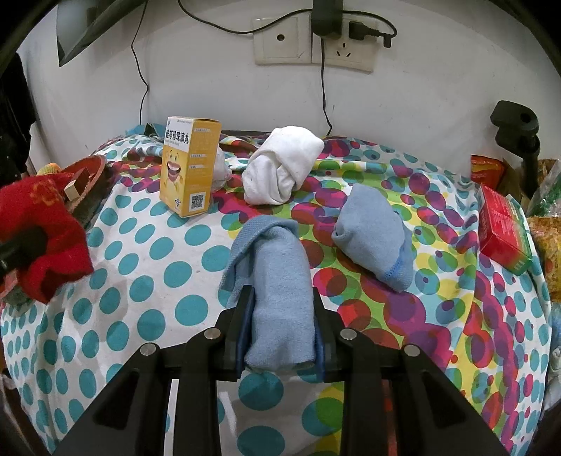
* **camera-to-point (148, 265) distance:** 16 centimeters
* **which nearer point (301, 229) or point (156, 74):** point (301, 229)
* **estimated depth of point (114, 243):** 18 centimeters
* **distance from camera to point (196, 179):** 17 centimeters
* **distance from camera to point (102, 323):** 12 centimeters
